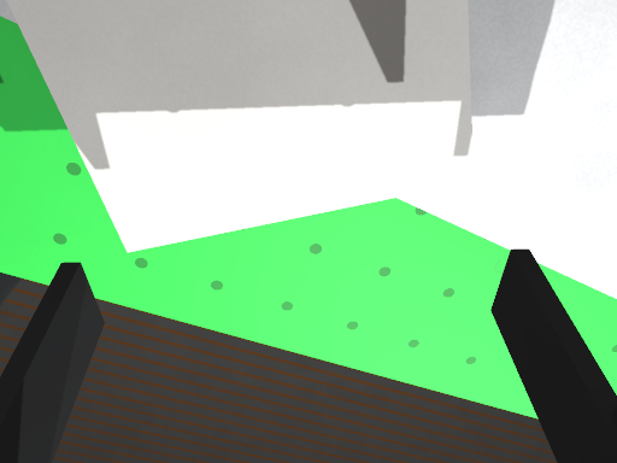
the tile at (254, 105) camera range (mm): 115
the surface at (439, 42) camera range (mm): 109
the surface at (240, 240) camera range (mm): 136
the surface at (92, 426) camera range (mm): 1307
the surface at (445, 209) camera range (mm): 134
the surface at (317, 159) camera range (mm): 122
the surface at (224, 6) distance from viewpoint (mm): 104
